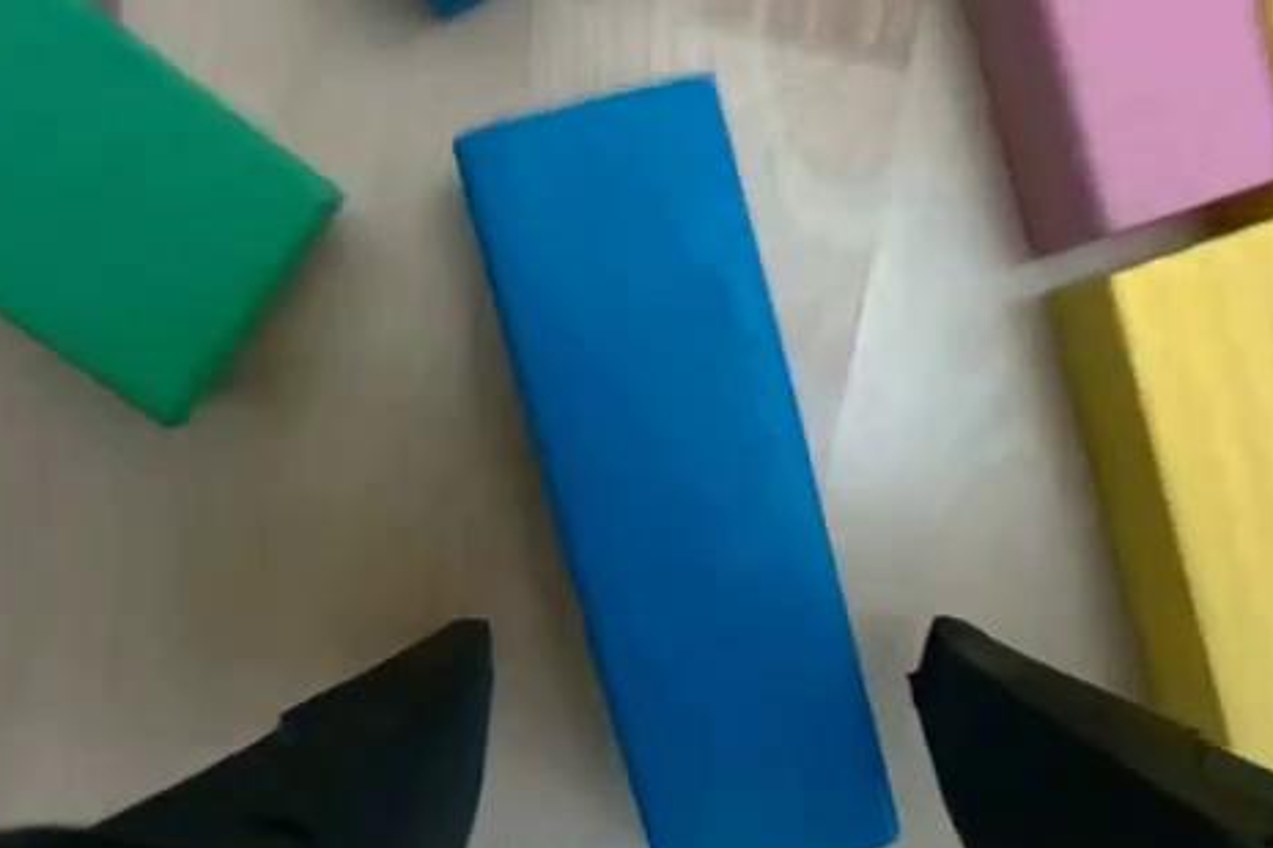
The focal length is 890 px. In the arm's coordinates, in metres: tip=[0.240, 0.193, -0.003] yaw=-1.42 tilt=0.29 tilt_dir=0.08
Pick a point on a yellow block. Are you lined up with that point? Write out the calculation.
Yellow block: pixel (1246, 509)
Going straight down, the gripper lands at: (718, 650)
Error right in the picture ≈ 0.062 m
Error up in the picture ≈ 0.018 m
Picture right, in the arm's axes = (cos(yaw), sin(yaw)) = (cos(-1.42), sin(-1.42)) = (0.150, -0.989)
Picture up, in the arm's axes = (-sin(yaw), cos(yaw)) = (0.989, 0.150)
Move = error right × picture right + error up × picture up = 0.062 × (0.150, -0.989) + 0.018 × (0.989, 0.150) = (0.027, -0.059) m
Goal = tip + move = (0.240, 0.193) + (0.027, -0.059) = (0.267, 0.134) m
Distance to move = √(0.027² + (-0.059)²) = 0.065 m
Lined up (within 0.02 m)? 0.065 ≥ 0.02, so no
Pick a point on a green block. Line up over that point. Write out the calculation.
Green block: pixel (83, 204)
Going straight down, the gripper lands at: (718, 650)
Error right in the picture ≈ -0.066 m
Error up in the picture ≈ 0.050 m
Picture right, in the arm's axes = (cos(yaw), sin(yaw)) = (cos(-1.42), sin(-1.42)) = (0.150, -0.989)
Picture up, in the arm's axes = (-sin(yaw), cos(yaw)) = (0.989, 0.150)
Move = error right × picture right + error up × picture up = -0.066 × (0.150, -0.989) + 0.050 × (0.989, 0.150) = (0.040, 0.073) m
Goal = tip + move = (0.240, 0.193) + (0.040, 0.073) = (0.280, 0.266) m
Distance to move = √(0.040² + 0.073²) = 0.083 m
Lined up before moving (within 0.02 m)? 0.083 ≥ 0.02, so no
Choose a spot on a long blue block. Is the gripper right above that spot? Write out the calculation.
Long blue block: pixel (670, 467)
Going straight down, the gripper lands at: (718, 650)
Error right in the picture ≈ -0.007 m
Error up in the picture ≈ 0.022 m
Picture right, in the arm's axes = (cos(yaw), sin(yaw)) = (cos(-1.42), sin(-1.42)) = (0.150, -0.989)
Picture up, in the arm's axes = (-sin(yaw), cos(yaw)) = (0.989, 0.150)
Move = error right × picture right + error up × picture up = -0.007 × (0.150, -0.989) + 0.022 × (0.989, 0.150) = (0.021, 0.010) m
Goal = tip + move = (0.240, 0.193) + (0.021, 0.010) = (0.261, 0.203) m
Distance to move = √(0.021² + 0.010²) = 0.023 m
Lined up (within 0.02 m)? 0.023 ≥ 0.02, so no
